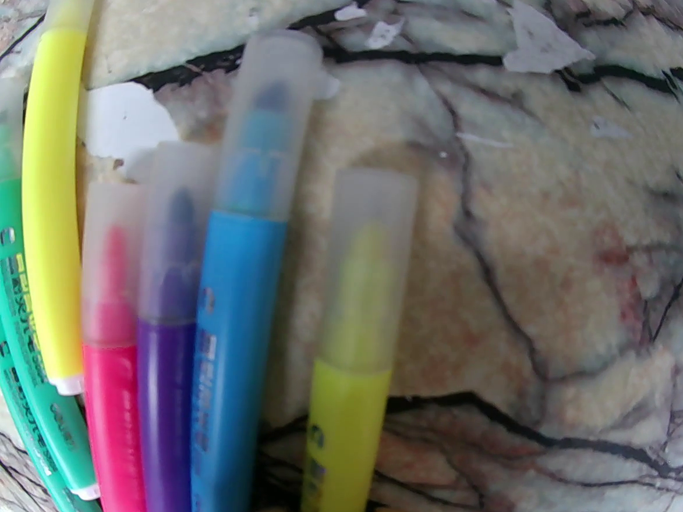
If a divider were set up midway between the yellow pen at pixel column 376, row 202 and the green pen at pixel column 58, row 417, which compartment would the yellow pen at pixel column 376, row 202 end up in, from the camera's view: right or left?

right

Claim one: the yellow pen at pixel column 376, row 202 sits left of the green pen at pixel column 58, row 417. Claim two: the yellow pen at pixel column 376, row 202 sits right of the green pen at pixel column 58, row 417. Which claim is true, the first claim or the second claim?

the second claim

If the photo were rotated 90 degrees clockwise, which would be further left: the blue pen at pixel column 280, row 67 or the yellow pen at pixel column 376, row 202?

the yellow pen

